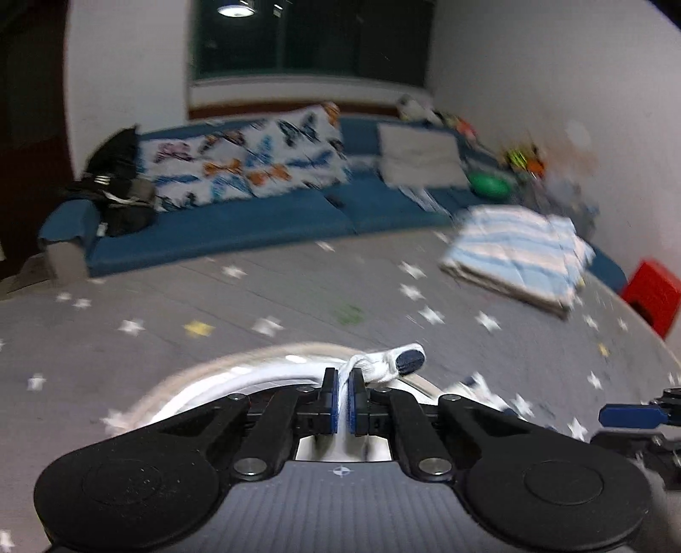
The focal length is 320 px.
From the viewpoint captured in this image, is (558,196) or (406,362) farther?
(558,196)

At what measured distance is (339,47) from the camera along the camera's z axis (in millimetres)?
1992

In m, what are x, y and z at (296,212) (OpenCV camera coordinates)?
(-0.201, -0.375, 1.341)

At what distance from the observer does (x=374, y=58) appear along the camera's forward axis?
213.2 cm

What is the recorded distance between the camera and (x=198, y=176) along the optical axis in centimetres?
138.5

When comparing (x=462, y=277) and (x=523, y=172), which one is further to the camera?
(x=523, y=172)

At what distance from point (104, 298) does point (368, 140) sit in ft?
5.916

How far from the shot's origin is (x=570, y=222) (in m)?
0.427

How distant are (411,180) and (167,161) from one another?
1384 mm

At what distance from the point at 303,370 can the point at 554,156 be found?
6.700 feet

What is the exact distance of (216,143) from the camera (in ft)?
4.633

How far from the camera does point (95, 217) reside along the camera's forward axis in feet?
3.249

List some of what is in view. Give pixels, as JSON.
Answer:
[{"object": "red stool", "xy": [651, 294]}]

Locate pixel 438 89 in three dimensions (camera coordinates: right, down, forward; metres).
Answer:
(0.858, -1.862, 2.279)

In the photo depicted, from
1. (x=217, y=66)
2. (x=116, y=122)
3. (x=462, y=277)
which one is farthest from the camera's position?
(x=217, y=66)

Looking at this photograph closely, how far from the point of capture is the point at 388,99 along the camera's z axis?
7.288ft

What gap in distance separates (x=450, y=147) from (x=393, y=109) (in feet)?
1.900

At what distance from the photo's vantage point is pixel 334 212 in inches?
53.72
